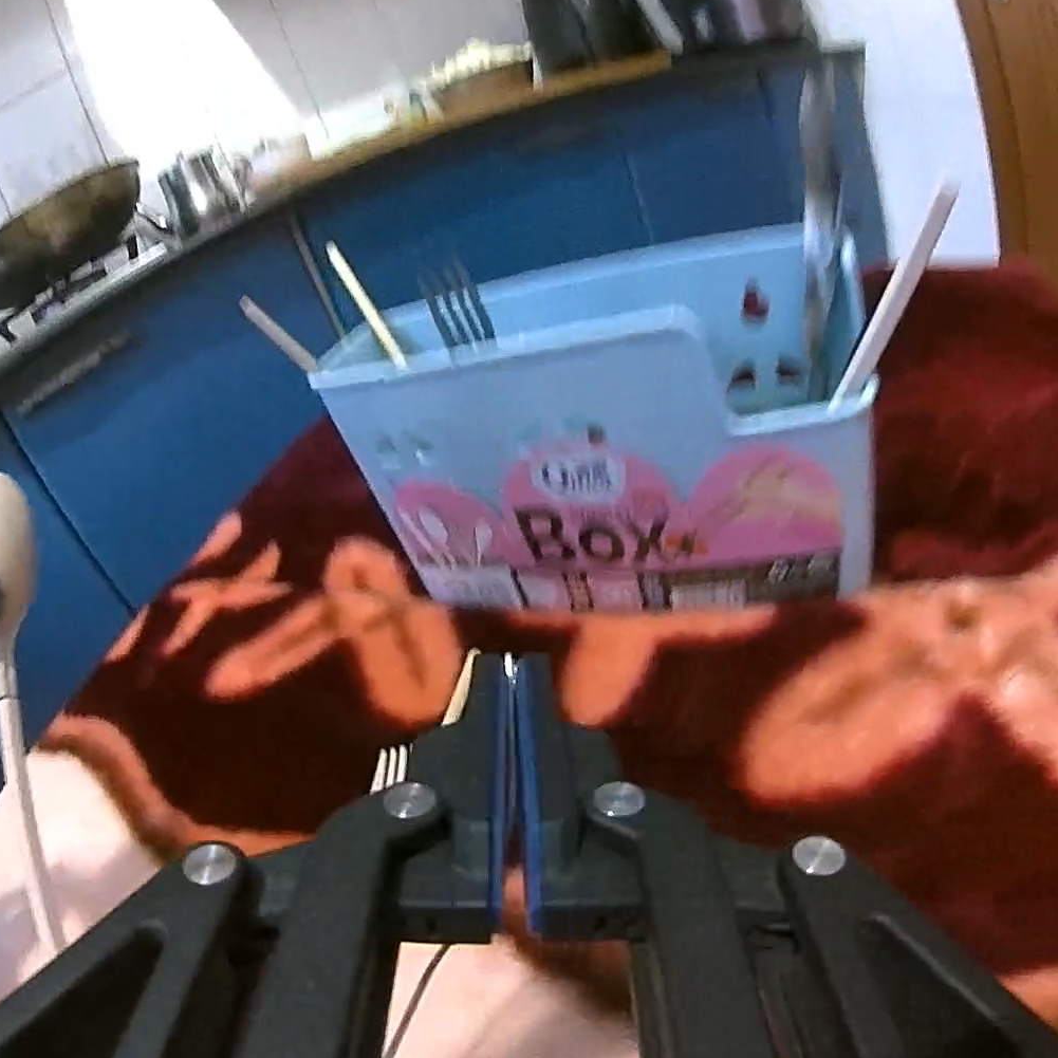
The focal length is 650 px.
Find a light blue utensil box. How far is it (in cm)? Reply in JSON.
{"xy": [634, 449], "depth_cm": 19.0}
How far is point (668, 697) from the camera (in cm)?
19.2
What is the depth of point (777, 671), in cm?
18.3
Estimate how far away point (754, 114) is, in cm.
90.8
